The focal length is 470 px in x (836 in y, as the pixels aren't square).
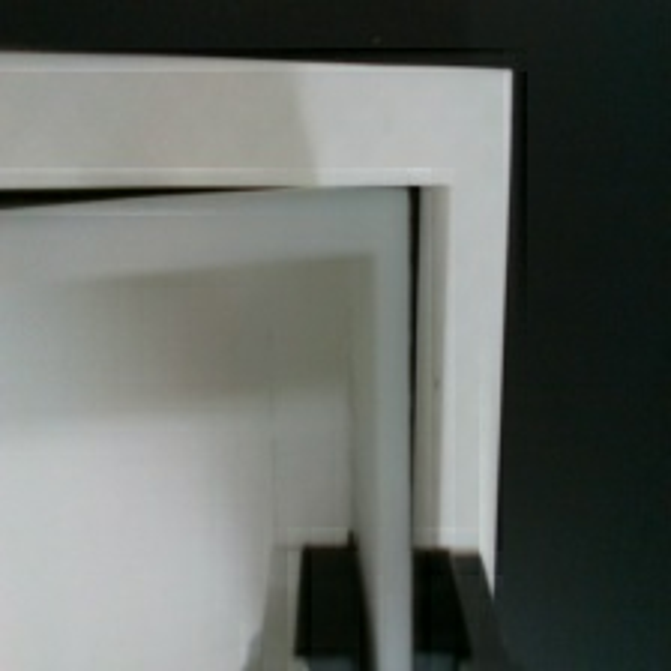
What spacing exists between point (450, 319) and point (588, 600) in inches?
4.37

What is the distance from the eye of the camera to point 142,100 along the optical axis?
134 mm

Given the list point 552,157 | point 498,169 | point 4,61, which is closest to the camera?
point 4,61

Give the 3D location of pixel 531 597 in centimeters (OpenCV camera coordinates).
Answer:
(8.1, 6.4, 20.1)

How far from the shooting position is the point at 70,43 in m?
0.155

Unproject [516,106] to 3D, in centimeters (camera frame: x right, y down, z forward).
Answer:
(6.7, -4.8, 18.1)

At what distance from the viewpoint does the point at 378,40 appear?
170 millimetres

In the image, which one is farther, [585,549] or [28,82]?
[585,549]

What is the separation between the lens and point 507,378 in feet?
0.625

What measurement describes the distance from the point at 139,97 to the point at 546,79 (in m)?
0.145

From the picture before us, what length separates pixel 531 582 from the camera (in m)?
0.201

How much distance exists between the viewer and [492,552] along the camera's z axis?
0.164 meters

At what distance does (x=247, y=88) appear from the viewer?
13.8 cm

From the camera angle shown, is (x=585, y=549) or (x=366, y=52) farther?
(x=585, y=549)

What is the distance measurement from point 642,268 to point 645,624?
91 millimetres

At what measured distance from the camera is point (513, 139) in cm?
18.2

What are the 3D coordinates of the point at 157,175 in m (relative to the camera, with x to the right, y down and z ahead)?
(-0.053, -0.025, 0.137)

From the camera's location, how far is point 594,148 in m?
0.187

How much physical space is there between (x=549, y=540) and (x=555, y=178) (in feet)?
0.278

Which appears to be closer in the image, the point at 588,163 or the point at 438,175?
the point at 438,175

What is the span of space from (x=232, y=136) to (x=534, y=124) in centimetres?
11.6

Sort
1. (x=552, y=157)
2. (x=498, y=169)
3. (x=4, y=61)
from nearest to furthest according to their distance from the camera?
(x=4, y=61), (x=498, y=169), (x=552, y=157)

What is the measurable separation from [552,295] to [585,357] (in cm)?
2.2
